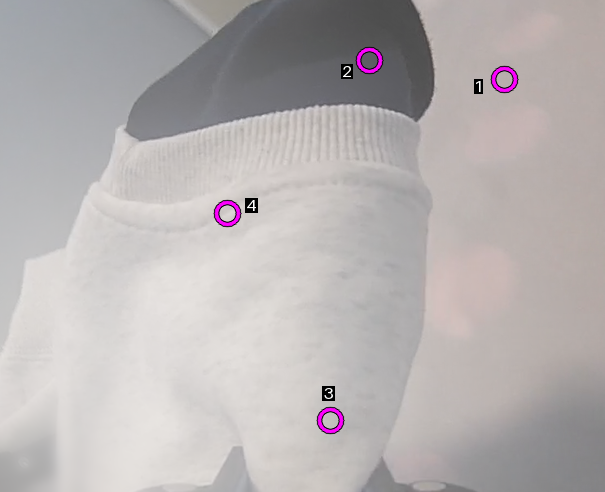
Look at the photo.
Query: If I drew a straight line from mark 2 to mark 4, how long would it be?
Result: 2.0 in
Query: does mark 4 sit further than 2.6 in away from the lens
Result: yes
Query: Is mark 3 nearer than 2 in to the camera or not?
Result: no
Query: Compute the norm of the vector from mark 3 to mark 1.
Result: 18.8 in
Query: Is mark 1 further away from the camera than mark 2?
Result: yes
